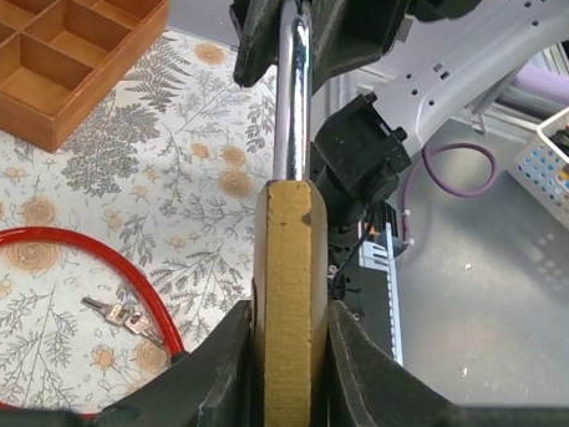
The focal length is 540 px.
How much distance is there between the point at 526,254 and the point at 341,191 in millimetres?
319

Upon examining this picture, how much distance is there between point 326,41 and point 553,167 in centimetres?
69.7

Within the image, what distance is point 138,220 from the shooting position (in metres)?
0.528

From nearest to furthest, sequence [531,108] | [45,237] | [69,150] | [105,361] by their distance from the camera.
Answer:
[105,361]
[45,237]
[69,150]
[531,108]

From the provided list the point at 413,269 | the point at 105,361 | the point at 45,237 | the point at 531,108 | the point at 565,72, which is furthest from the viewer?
the point at 565,72

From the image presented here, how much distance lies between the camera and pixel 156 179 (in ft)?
1.854

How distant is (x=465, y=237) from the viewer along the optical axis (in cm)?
67.7

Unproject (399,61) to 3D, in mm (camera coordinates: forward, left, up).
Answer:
(742, -158, 208)

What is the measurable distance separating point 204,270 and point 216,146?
168 mm

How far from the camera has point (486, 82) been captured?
48.6 centimetres

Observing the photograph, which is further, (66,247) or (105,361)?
(66,247)

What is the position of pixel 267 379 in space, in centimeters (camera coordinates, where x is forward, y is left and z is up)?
(9.8, 0.3, -3.1)

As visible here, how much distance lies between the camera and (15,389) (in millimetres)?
402

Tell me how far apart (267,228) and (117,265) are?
0.409 metres

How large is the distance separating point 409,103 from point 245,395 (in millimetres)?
420

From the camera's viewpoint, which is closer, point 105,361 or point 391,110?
point 105,361

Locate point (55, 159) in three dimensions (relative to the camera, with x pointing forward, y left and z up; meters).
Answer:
(0.537, 0.227, 0.053)

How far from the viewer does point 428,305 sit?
58.9 centimetres

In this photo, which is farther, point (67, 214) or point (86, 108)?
point (86, 108)

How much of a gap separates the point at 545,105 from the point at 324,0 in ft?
2.994

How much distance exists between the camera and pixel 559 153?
2.348 ft

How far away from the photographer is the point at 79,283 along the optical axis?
0.470m

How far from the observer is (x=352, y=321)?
119 mm
